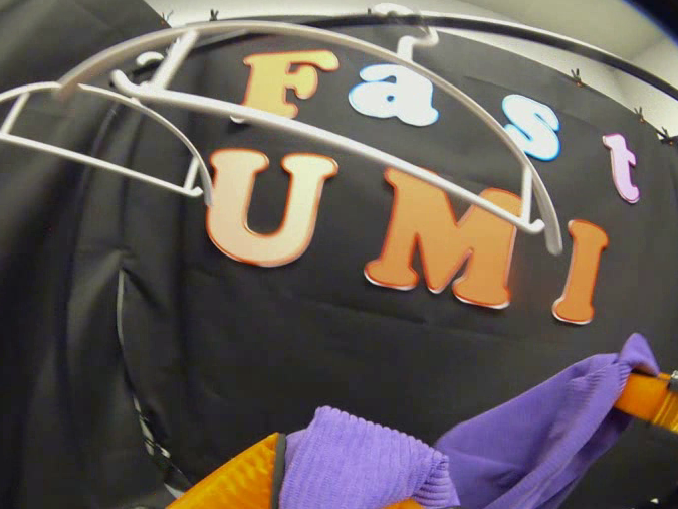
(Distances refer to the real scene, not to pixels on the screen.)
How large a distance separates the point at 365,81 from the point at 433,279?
0.593 metres

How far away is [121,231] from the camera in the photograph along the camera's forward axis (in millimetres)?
789

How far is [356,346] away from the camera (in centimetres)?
70.0

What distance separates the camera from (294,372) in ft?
2.347

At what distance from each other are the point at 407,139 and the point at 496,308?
19.06 inches

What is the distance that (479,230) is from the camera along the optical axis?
0.679 metres

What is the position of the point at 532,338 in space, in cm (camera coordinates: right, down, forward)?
(47.6, 21.3, 65.0)

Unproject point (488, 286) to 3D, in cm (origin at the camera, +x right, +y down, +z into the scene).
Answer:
(33.9, 7.3, 66.5)

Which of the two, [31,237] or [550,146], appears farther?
[550,146]

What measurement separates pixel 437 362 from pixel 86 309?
2.927 feet

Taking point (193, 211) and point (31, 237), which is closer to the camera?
point (31, 237)

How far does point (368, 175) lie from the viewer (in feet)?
2.387

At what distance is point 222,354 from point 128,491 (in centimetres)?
66.0

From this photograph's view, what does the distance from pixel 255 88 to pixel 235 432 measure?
3.613ft

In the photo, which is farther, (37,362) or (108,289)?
(108,289)

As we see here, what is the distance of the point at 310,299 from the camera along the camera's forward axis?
2.378 feet

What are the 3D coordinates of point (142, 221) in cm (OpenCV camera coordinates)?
(-56.1, -12.0, 79.8)

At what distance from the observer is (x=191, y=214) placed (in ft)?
2.600

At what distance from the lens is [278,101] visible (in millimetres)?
768

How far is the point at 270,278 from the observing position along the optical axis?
0.744 metres

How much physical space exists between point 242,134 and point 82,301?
0.666 m
